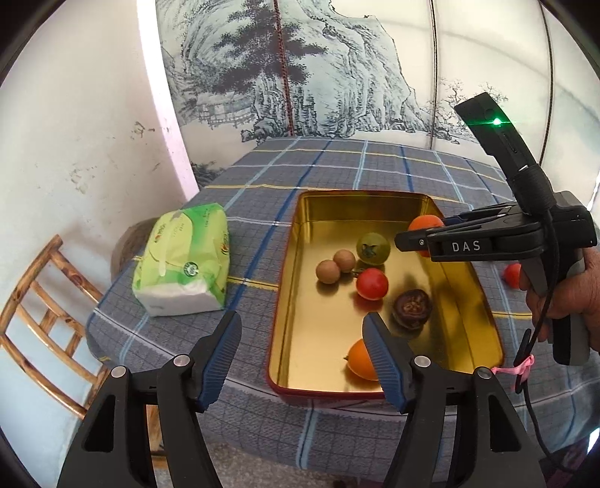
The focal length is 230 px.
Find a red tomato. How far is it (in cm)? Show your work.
Position in the image: (372, 283)
Edges: (359, 296), (385, 275)
Apparent span = √((385 - 359)² + (296 - 275)²) = 33 px
Physical span ≈ 3.1 cm
Distance from the camera = focal length · physical span / apparent span = 230 · 3.1 / 33 = 21.6 cm
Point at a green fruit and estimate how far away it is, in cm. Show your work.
Position in the image: (373, 246)
Edges: (357, 242), (388, 257)
Apparent span = √((388 - 357)² + (257 - 242)²) = 34 px
Physical span ≈ 3.7 cm
Distance from the camera = focal length · physical span / apparent span = 230 · 3.7 / 34 = 25.0 cm
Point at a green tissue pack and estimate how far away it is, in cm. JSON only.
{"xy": [184, 259], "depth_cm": 21.1}
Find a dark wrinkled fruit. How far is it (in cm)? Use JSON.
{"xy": [411, 309], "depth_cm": 18.3}
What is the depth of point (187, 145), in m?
0.838
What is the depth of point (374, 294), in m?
0.203
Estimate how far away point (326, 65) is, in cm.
54.2
